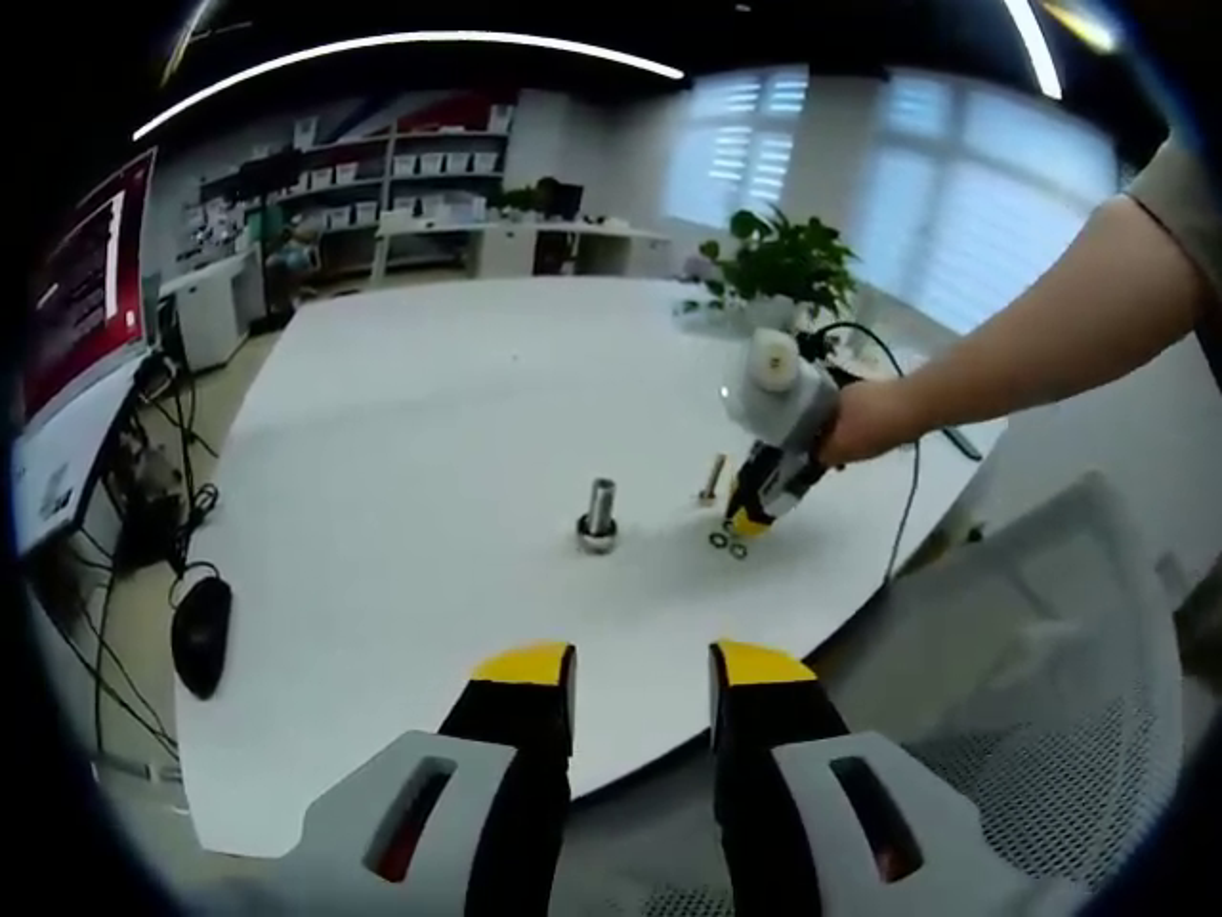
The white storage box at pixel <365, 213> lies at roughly 3.70 m from the camera.
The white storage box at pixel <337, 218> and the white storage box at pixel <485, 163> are 2.19 m apart.
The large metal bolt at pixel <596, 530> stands 0.07 m high.
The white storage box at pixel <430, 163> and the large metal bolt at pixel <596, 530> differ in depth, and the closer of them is the large metal bolt.
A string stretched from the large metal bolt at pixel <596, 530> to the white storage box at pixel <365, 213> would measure 6.00 m.
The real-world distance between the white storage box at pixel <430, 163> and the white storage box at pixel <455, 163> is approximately 0.35 m.
